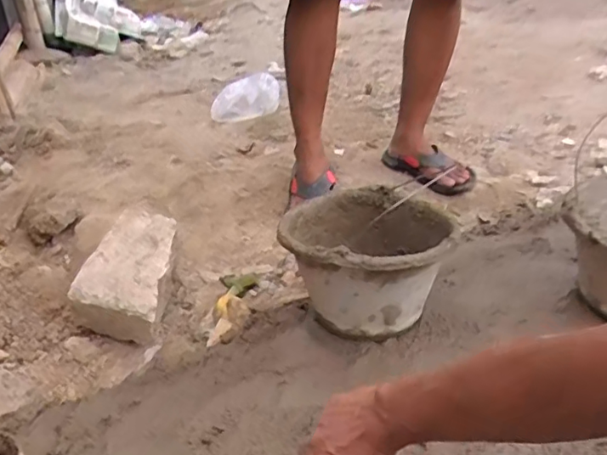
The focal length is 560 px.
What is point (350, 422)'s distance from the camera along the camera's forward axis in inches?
20.59

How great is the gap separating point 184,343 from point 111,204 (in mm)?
421

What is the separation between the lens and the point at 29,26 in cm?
238.3

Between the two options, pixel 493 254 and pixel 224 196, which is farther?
pixel 224 196

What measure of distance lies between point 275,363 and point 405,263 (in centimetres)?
23.8

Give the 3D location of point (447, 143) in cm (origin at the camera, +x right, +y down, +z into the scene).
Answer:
(40.0, -23.5, 156.5)

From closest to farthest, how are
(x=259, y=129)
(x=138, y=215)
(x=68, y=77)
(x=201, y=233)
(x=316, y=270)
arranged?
(x=316, y=270) → (x=138, y=215) → (x=201, y=233) → (x=259, y=129) → (x=68, y=77)

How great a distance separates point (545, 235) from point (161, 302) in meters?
0.689

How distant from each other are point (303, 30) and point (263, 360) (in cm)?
67.4

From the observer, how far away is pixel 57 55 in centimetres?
244.1

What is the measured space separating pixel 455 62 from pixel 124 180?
1373mm

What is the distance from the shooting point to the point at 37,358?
827 mm

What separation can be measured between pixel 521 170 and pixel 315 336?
2.699 ft

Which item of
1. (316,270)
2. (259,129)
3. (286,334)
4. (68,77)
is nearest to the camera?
(316,270)

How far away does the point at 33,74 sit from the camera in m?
2.336

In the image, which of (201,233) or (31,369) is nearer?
(31,369)

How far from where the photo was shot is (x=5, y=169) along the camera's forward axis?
1295 millimetres

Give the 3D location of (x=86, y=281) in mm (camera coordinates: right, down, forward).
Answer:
(-322, 80, 835)

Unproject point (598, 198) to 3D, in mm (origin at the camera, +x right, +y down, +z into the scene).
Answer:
(424, -42, 813)

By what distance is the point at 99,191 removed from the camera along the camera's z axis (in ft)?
3.948

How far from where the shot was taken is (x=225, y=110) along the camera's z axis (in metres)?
1.800

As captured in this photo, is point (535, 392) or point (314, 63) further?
point (314, 63)

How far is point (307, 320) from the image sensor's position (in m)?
0.862
